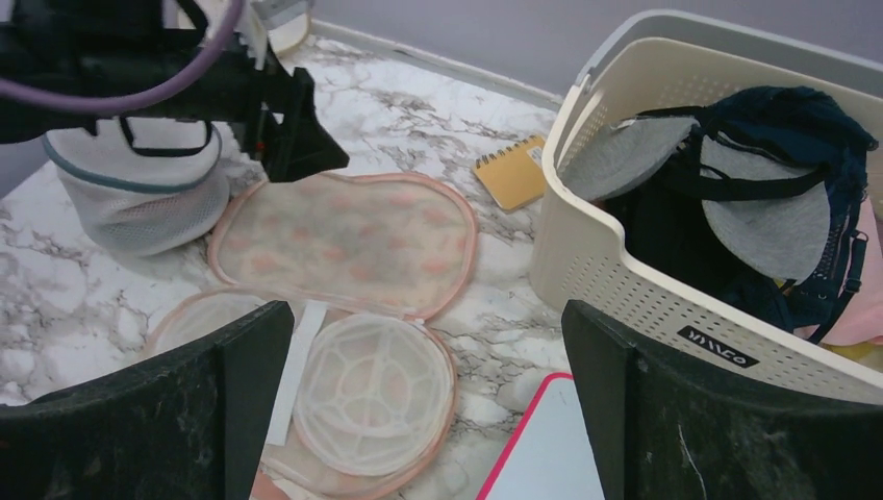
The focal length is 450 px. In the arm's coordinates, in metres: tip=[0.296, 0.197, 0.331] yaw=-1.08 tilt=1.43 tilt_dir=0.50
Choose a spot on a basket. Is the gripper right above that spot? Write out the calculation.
Basket: pixel (679, 57)
Where the gripper would land: (446, 453)
Gap right in the image ≈ 0.238 m
Gap up in the image ≈ 0.330 m
Image right, in the arm's axes = (cos(yaw), sin(yaw)) = (cos(-1.08), sin(-1.08)) = (0.471, -0.882)
Image up, in the arm's axes = (-sin(yaw), cos(yaw)) = (0.882, 0.471)
Move = gap right * image right + gap up * image up = 0.238 * (0.471, -0.882) + 0.330 * (0.882, 0.471) = (0.403, -0.054) m
Goal = tip + move = (0.296, 0.197) + (0.403, -0.054) = (0.699, 0.143) m
Length of the move = sqrt(0.403^2 + (-0.054)^2) = 0.407 m
Lined up (within 0.02 m)? 0.407 >= 0.02, so no
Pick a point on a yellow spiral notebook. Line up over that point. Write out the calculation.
Yellow spiral notebook: pixel (507, 171)
Where the gripper would land: (446, 453)
Gap right in the image ≈ 0.081 m
Gap up in the image ≈ 0.324 m
Image right, in the arm's axes = (cos(yaw), sin(yaw)) = (cos(-1.08), sin(-1.08)) = (0.471, -0.882)
Image up, in the arm's axes = (-sin(yaw), cos(yaw)) = (0.882, 0.471)
Move = gap right * image right + gap up * image up = 0.081 * (0.471, -0.882) + 0.324 * (0.882, 0.471) = (0.324, 0.081) m
Goal = tip + move = (0.296, 0.197) + (0.324, 0.081) = (0.620, 0.278) m
Length of the move = sqrt(0.324^2 + 0.081^2) = 0.334 m
Lined up already (within 0.02 m)? 0.334 >= 0.02, so no
